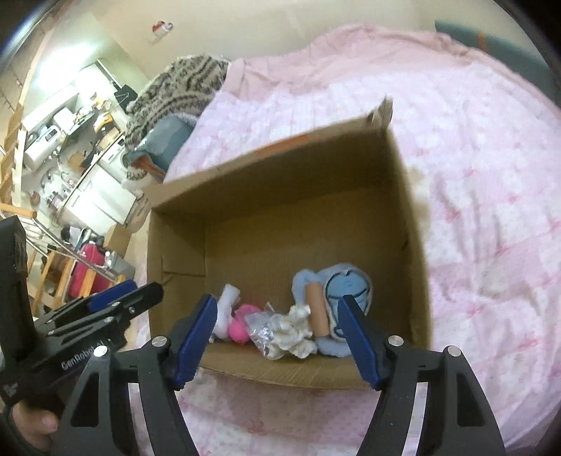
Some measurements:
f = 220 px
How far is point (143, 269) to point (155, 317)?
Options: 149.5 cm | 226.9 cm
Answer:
149.5 cm
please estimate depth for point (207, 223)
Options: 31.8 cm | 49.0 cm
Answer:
31.8 cm
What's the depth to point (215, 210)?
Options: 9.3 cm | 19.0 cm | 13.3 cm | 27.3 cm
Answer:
27.3 cm
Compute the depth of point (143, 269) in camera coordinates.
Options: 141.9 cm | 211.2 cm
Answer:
141.9 cm
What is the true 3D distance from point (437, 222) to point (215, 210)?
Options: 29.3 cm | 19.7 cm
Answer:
29.3 cm
